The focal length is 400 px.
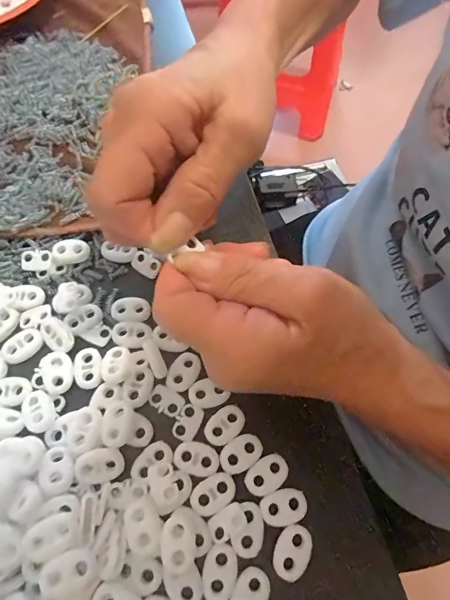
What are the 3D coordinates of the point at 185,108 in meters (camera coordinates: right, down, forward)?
(-0.016, -0.076, 0.158)

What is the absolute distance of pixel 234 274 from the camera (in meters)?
0.169

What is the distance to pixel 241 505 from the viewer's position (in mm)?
190

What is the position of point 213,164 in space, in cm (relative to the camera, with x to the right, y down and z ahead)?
(-0.5, -5.7, 16.5)

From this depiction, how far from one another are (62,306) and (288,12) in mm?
205

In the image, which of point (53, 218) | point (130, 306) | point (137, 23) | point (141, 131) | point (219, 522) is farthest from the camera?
point (137, 23)

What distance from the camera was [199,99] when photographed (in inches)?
6.32

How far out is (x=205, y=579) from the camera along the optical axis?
0.577 feet

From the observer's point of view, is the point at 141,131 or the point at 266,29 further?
the point at 266,29

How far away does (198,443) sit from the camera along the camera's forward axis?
20.2 centimetres

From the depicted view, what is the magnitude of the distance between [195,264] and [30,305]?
114 mm

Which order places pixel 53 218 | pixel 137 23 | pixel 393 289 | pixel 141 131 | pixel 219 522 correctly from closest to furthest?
pixel 141 131
pixel 219 522
pixel 53 218
pixel 393 289
pixel 137 23

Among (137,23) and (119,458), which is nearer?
(119,458)

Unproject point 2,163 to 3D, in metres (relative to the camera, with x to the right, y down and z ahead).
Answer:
(-0.153, -0.094, 0.273)

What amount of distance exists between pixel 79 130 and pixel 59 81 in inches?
2.03

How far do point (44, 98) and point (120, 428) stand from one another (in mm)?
253

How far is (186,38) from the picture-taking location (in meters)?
0.416

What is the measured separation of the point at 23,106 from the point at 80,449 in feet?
0.825

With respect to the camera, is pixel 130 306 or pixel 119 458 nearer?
pixel 119 458

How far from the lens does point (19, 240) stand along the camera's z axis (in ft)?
0.819

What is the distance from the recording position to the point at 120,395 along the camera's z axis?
0.207 metres

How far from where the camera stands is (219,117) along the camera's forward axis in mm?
162

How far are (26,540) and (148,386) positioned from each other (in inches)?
3.28
